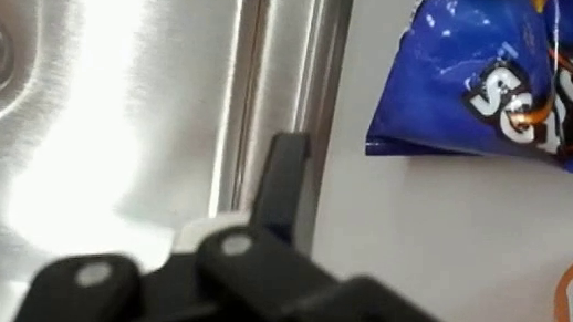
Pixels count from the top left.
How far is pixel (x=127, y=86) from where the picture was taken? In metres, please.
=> Maybe 0.447 metres.
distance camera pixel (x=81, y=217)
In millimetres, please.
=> Pixel (x=81, y=217) sits about 489 millimetres away.
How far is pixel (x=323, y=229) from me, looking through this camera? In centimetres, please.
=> Close to 36.2 centimetres.
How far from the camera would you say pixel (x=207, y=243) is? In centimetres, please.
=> Around 12.0 centimetres.
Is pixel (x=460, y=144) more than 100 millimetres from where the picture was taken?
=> yes
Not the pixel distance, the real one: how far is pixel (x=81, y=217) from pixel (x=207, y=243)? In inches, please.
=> 15.1 inches
